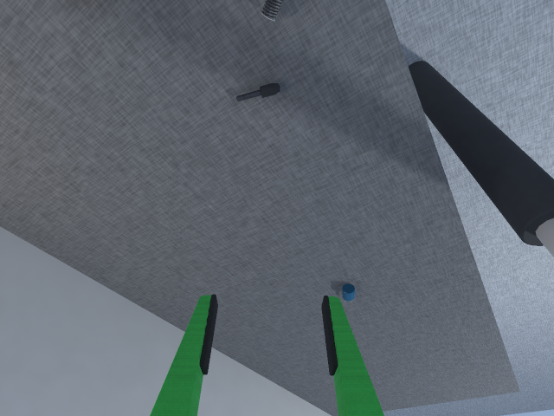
<question>Quick one: depth of the plug at <262, 92>? Report lengths in mm.</question>
<answer>The plug at <262, 92> appears at a camera distance of 347mm.</answer>
<question>Give the depth of point <505, 341> relative to the camera. Report lengths in mm.</question>
<answer>The depth of point <505, 341> is 2166mm.</answer>
<question>Find the distance between point <484, 100> and the camera. Report lengths in mm.</question>
<answer>In camera coordinates, point <484, 100> has a depth of 1012mm.</answer>
<question>What distance is point <537, 277> from the camera at? Report lengths in mm.</question>
<answer>From the lens, point <537, 277> is about 1655mm away.</answer>
<question>In this picture, how far from the camera is point <454, 0>? Report lengths in mm.</question>
<answer>From the lens, point <454, 0> is about 831mm away.</answer>
<question>Range to point <6, 307>? Report lengths in mm.</question>
<answer>From where the picture was taken, point <6, 307> is about 489mm away.</answer>
